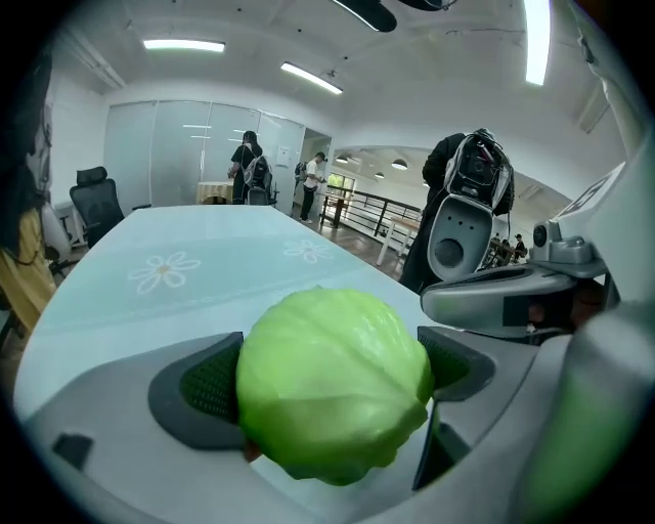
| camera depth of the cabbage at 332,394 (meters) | 0.05 |
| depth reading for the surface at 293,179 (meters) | 3.43 |
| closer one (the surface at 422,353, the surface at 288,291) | surface at 422,353 |
